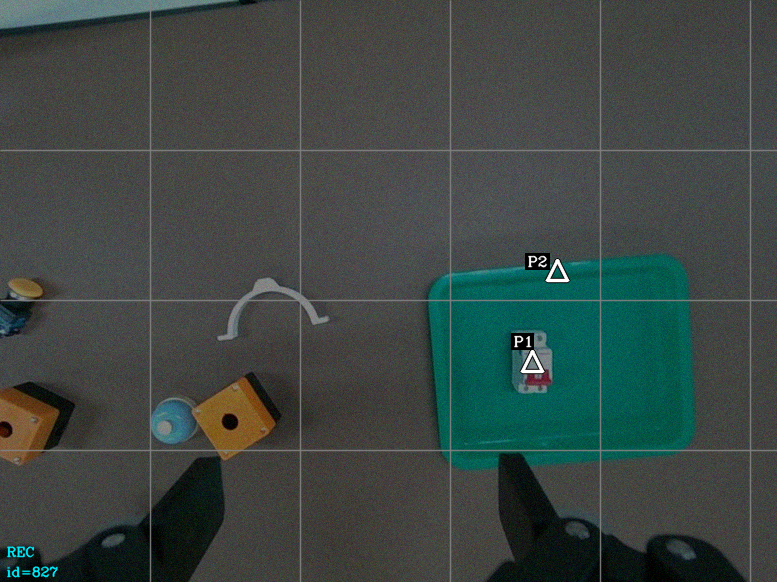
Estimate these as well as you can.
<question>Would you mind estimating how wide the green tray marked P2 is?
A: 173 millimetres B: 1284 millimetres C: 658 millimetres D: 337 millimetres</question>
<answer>D</answer>
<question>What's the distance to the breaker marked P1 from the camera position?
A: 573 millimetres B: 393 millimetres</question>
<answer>A</answer>
